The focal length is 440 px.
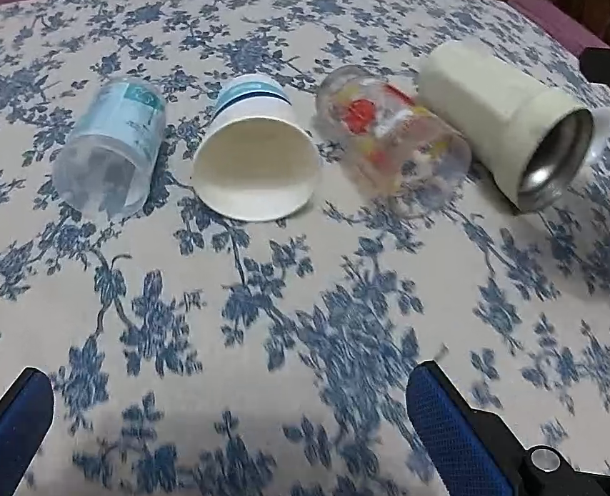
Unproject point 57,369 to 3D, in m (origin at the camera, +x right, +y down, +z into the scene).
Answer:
(-0.119, 0.060, 0.184)

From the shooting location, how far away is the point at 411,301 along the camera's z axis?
0.240m

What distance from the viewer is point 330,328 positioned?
22.3cm

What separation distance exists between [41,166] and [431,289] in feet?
0.903

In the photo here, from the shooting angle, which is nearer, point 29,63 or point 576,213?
point 576,213

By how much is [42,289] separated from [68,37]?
1.155 feet

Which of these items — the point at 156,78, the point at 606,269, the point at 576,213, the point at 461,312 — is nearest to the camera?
the point at 461,312

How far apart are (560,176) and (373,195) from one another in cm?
16.3

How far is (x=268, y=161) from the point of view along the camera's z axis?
0.788 feet

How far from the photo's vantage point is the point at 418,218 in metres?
0.283

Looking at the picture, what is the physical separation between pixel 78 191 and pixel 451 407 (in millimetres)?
230

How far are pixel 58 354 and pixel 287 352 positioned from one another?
11.5cm

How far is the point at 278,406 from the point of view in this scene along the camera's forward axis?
7.54 inches

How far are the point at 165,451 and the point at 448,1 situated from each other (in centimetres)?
73.4

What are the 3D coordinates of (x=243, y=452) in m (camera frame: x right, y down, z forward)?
(-0.024, 0.090, 0.176)

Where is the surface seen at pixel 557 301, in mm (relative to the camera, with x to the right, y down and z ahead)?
(169, 34, 256)

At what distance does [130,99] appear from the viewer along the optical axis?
241 mm

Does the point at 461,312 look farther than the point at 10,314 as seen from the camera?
Yes

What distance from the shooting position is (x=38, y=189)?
25.6 cm

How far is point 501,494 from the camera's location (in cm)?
6.9

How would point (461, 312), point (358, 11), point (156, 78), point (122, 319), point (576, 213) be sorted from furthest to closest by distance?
point (358, 11)
point (156, 78)
point (576, 213)
point (461, 312)
point (122, 319)

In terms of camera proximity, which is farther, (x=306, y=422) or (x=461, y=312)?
(x=461, y=312)

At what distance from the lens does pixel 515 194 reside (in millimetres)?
281
